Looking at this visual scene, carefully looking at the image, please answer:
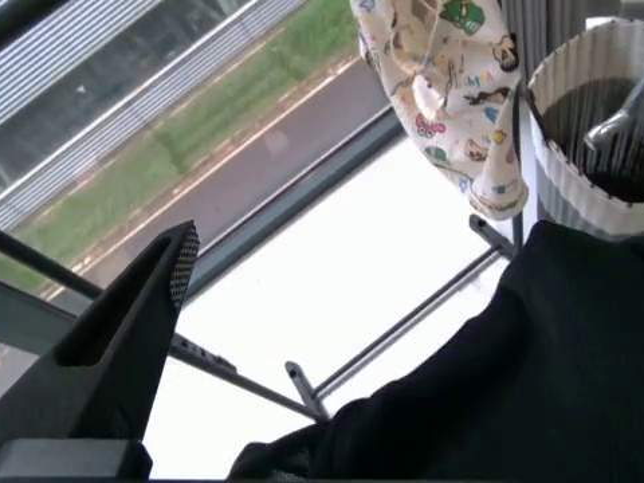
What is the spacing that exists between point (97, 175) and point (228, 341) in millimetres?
618

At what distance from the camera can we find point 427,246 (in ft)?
4.189

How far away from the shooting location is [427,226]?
130.9 cm

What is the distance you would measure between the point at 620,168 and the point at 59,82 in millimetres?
1451

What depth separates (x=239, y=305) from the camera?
1.415 metres

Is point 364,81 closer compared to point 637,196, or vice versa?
point 637,196

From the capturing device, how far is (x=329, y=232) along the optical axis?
142.7cm

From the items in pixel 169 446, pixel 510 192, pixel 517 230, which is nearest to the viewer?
pixel 510 192

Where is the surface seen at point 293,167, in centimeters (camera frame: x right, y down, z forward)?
(-10.0, -25.5, 151.2)

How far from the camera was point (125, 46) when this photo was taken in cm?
106.6

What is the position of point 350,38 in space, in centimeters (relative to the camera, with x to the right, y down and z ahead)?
(8.7, -61.3, 132.0)

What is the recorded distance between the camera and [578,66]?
100.7 centimetres

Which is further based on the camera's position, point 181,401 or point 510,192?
point 181,401

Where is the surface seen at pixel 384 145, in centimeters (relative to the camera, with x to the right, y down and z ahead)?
(21.6, -33.2, 152.0)

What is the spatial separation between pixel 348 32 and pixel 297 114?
0.285 meters

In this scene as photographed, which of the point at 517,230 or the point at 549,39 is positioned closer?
the point at 517,230

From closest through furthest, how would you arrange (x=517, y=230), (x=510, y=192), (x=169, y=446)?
(x=510, y=192)
(x=517, y=230)
(x=169, y=446)

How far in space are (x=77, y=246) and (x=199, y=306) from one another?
414 mm

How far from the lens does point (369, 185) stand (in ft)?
4.806

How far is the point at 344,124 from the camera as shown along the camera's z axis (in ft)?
4.915

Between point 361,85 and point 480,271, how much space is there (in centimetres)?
71.4

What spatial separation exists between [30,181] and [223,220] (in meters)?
0.571

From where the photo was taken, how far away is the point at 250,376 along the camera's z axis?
128.5cm
